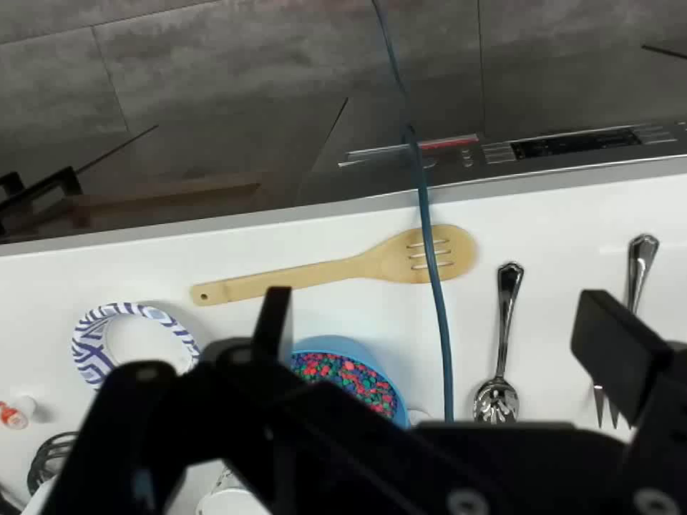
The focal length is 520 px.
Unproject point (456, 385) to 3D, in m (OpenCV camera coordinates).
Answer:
(0.125, 0.142, 0.582)

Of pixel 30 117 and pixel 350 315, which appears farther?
pixel 30 117

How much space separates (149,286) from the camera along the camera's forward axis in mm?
568

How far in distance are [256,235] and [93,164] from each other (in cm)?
65.3

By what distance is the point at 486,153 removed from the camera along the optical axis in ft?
1.888

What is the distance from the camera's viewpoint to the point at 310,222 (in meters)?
0.512

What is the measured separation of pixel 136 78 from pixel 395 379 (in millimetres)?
1126

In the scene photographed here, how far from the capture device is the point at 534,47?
1213 millimetres

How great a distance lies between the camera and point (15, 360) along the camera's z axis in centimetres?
63.9

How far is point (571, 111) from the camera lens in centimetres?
73.5

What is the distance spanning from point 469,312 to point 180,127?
898mm

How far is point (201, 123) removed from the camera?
1190mm

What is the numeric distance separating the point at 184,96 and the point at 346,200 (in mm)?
979

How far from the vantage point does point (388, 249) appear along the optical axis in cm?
51.2

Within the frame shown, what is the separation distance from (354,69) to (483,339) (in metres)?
0.917

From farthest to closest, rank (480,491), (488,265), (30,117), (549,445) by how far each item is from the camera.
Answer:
(30,117) > (488,265) > (549,445) > (480,491)

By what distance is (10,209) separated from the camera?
2.339 feet

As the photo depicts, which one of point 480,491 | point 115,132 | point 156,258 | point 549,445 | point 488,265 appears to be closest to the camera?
point 480,491

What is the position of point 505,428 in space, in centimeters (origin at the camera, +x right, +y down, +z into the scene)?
(3.0, 3.2, 9.8)

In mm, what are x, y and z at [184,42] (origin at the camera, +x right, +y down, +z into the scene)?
(-392, -529, 1286)

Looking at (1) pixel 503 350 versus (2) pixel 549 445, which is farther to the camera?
(1) pixel 503 350

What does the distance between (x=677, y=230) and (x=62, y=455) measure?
74.7 cm

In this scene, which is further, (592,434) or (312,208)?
(312,208)
